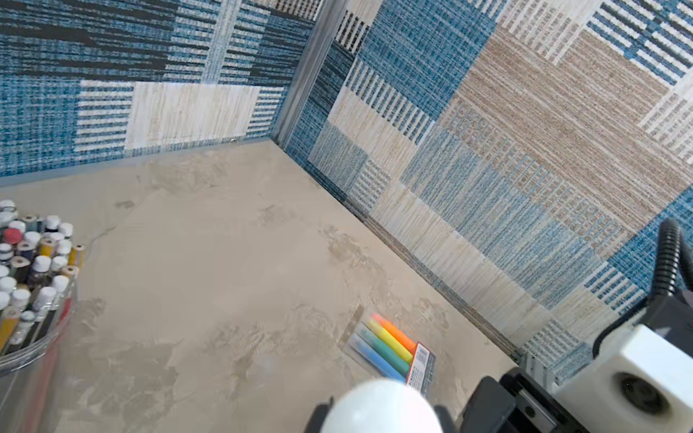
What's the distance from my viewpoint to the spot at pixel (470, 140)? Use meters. 0.69 m
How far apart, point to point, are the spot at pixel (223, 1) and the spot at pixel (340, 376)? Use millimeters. 546 mm
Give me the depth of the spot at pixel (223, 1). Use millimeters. 581 mm
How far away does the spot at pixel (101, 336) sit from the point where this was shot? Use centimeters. 39 cm
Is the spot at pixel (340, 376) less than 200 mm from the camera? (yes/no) No
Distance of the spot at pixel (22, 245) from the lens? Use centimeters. 22 cm
